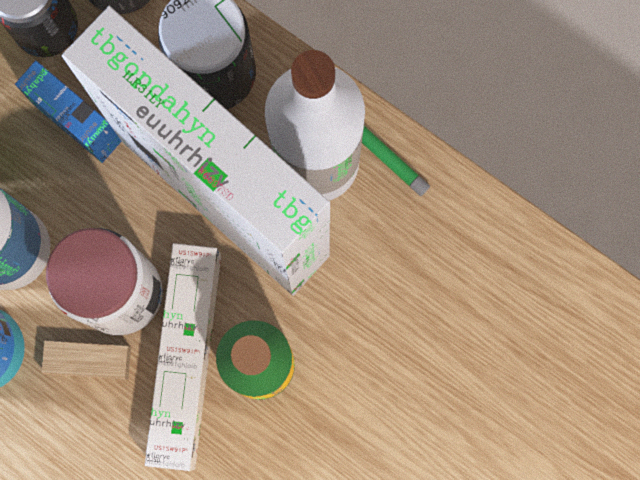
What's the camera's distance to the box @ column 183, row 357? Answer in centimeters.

113.9 centimeters

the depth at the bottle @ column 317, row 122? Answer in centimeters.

98.0 centimeters

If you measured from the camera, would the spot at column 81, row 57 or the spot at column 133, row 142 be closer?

the spot at column 81, row 57

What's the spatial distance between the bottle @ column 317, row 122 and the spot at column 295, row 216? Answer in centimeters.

9.6 centimeters

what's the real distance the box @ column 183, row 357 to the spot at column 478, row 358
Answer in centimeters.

25.8 centimeters

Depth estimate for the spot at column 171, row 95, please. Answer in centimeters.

92.7 centimeters

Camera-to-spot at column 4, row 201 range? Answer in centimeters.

104.1 centimeters

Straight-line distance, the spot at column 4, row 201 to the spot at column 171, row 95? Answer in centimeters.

19.4 centimeters

